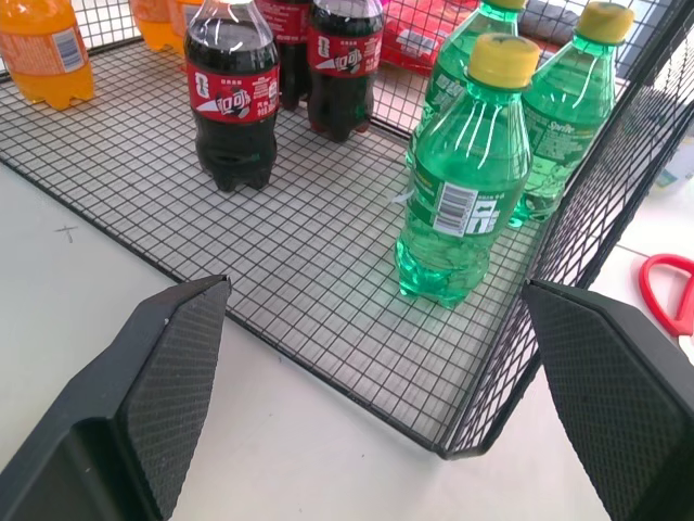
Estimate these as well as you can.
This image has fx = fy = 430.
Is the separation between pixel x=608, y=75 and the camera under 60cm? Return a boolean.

True

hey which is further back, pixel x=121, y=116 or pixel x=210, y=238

Pixel x=121, y=116 is further away.

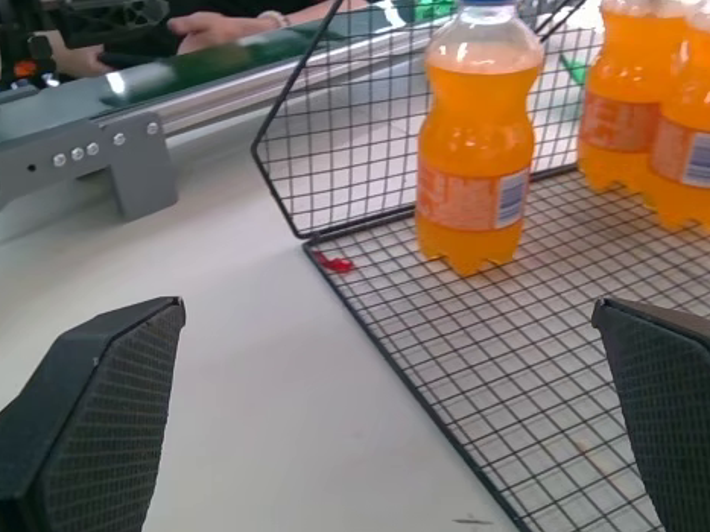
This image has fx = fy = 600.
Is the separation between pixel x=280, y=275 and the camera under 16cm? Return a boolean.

False

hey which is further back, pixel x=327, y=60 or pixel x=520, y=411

Pixel x=327, y=60 is further away.

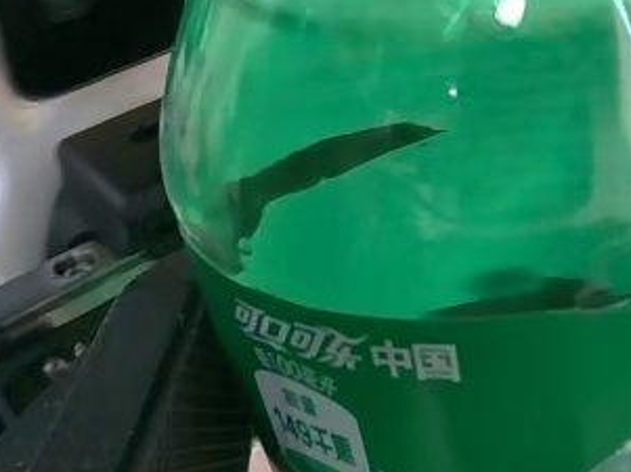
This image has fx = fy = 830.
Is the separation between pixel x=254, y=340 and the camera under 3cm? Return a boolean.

False

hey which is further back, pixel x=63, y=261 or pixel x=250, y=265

Pixel x=63, y=261 is further away.

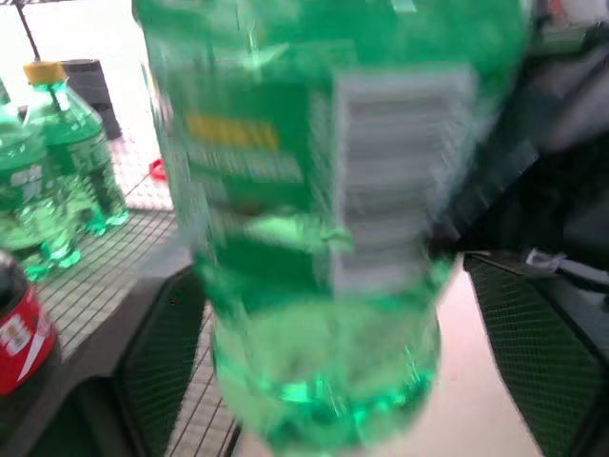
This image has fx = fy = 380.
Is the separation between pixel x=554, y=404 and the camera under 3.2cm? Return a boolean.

False

